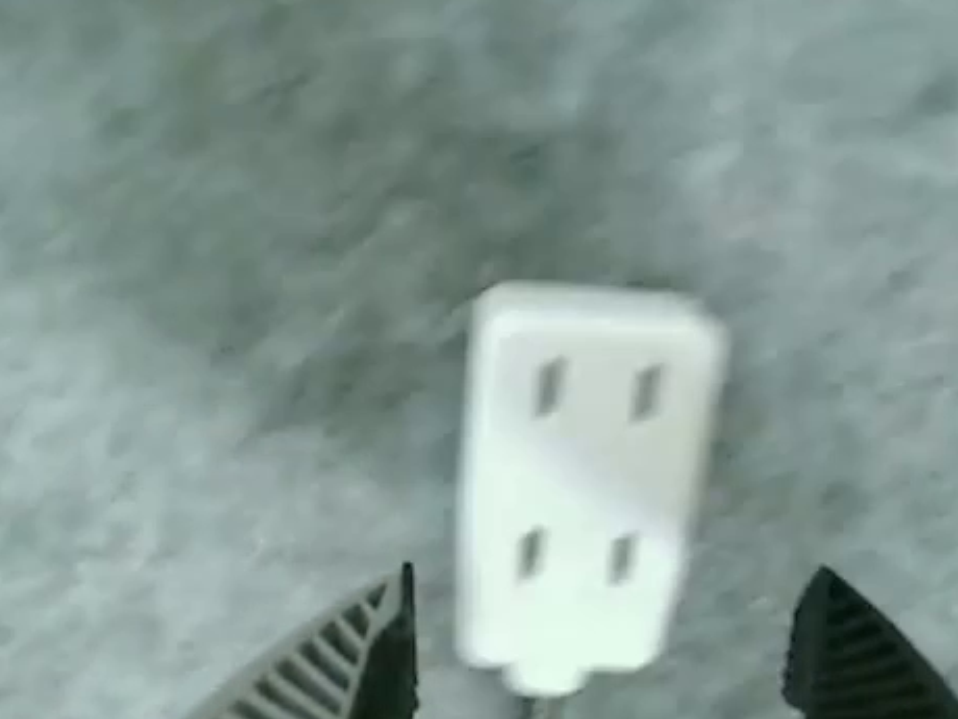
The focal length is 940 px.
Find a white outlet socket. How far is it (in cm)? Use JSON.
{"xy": [584, 490], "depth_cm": 12.4}
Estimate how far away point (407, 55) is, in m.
0.122
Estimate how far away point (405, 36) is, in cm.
12.1
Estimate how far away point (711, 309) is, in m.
0.133
